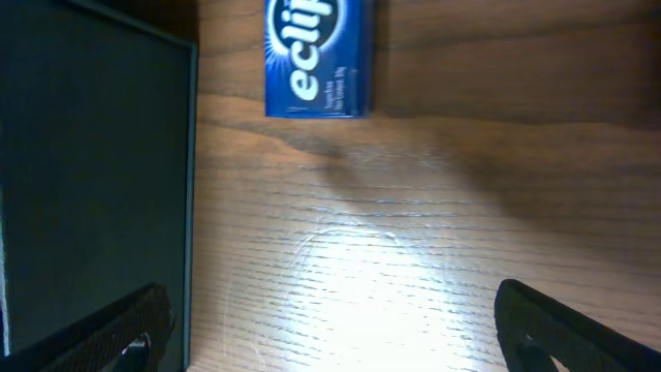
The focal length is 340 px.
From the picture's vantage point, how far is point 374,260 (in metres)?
0.14

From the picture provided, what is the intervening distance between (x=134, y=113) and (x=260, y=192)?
6.3 cm

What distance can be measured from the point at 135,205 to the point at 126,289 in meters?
0.04

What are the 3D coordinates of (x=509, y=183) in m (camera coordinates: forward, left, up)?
(0.122, -0.067, 0.000)

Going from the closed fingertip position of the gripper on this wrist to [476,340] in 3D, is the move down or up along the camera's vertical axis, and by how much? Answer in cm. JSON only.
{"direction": "down", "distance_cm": 2.7}

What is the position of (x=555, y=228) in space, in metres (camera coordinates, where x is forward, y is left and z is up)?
(0.118, -0.081, -0.016)

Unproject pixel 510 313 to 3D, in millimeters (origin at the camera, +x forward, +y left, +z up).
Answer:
(84, -46, -33)

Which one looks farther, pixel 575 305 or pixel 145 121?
pixel 145 121

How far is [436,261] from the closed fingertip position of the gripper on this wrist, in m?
0.06

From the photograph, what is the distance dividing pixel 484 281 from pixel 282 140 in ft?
0.34

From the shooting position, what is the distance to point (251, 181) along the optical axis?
0.16m

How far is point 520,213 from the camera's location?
12.2 cm

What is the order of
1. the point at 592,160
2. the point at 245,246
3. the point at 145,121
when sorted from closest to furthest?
the point at 592,160 → the point at 145,121 → the point at 245,246

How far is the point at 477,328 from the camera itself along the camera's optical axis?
132 mm

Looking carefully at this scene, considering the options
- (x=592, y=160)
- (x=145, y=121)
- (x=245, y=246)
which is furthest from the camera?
(x=245, y=246)

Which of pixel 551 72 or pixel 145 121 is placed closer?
pixel 551 72

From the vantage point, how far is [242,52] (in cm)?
15.5

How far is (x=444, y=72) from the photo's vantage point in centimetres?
12.5

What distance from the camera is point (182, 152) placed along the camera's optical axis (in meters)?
0.16

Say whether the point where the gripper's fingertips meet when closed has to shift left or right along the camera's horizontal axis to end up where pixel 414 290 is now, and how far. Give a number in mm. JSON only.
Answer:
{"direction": "right", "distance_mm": 37}

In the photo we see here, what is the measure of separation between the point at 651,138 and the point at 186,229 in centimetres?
19.4

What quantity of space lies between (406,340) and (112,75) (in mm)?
160

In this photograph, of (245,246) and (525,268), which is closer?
(525,268)

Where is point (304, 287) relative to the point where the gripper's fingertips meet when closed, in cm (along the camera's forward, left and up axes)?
(6.4, 1.1, -1.4)

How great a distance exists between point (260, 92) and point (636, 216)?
0.492 feet

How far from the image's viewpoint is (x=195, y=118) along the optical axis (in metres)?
0.17

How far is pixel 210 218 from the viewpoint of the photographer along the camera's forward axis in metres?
0.17
